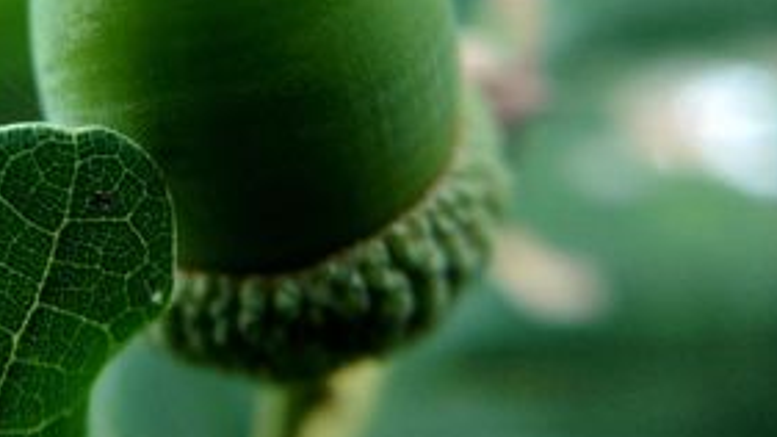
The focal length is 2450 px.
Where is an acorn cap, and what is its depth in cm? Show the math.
Position in the image: (352, 280)
Edges: (194, 360), (507, 194)
Size in the image = √((507 − 194)² + (360 − 194)²) = 354 px
Physical size ≈ 1.4 cm
Distance from the camera = focal length × physical size ÷ size in the image = 2450 × 1.4 ÷ 354 = 9.7 cm
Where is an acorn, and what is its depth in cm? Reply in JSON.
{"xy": [264, 51], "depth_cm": 8.5}
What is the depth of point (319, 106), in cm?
8.6
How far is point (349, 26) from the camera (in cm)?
8.6
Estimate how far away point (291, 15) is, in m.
0.085
